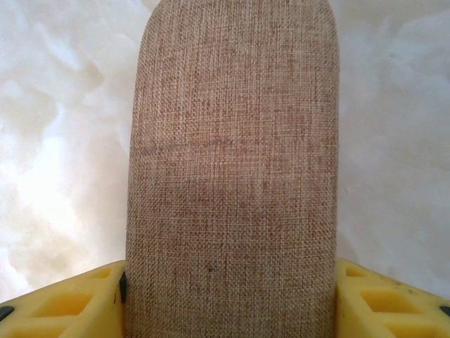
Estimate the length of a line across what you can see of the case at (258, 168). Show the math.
Actual span ≈ 5.7 cm
Endpoints: (129, 167), (337, 170)
Span in pixels = sqrt((337 - 129)^2 + (170 - 167)^2) = 208 px
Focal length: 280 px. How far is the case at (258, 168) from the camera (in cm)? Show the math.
Depth = focal length * actual span / span in pixels = 280 * 5.7 / 208 = 7.7 cm
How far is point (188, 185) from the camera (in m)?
0.072
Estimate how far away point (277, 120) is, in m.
0.070
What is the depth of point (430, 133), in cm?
9.8
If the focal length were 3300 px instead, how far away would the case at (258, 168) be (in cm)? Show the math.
Depth = focal length * actual span / span in pixels = 3300 * 5.7 / 208 = 90.4 cm
